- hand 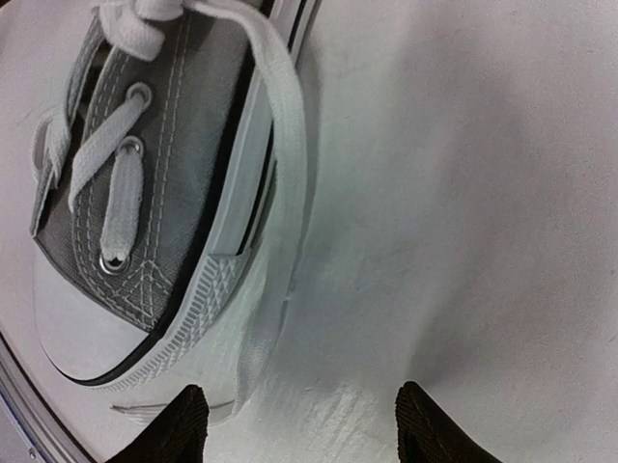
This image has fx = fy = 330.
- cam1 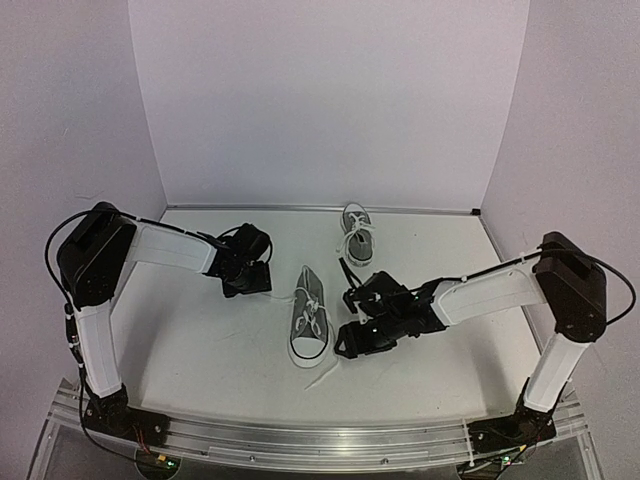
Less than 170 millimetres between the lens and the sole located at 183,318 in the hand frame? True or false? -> true
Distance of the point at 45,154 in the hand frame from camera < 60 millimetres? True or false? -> false
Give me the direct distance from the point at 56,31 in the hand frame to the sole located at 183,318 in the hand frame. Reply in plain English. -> Close to 246 millimetres.
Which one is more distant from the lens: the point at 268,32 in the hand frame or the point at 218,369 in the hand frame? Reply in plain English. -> The point at 218,369 in the hand frame is farther.
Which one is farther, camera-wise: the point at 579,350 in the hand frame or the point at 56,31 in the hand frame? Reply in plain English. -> the point at 56,31 in the hand frame
